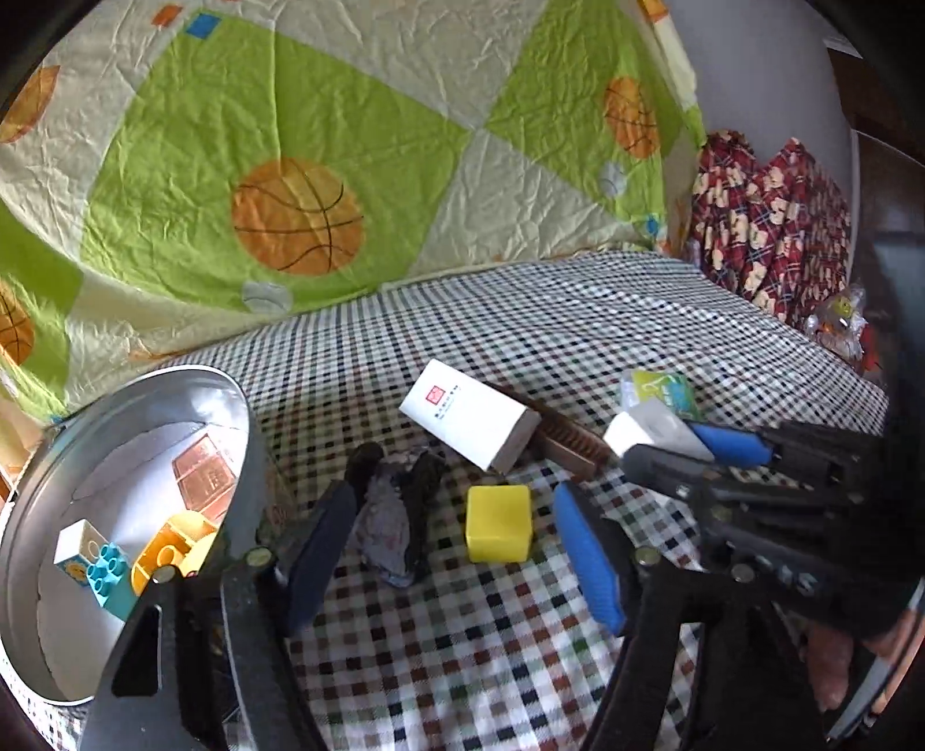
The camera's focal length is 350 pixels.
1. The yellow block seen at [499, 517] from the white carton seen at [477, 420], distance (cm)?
In the real scene, the yellow block seen at [499, 517] and the white carton seen at [477, 420] are separated by 6.0 cm, point to point.
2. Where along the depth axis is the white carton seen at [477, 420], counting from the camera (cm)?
The white carton seen at [477, 420] sits 19.2 cm from the camera.
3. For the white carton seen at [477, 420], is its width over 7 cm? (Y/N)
N.
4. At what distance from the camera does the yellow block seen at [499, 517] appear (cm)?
The distance from the camera to the yellow block seen at [499, 517] comes out to 14.8 cm.
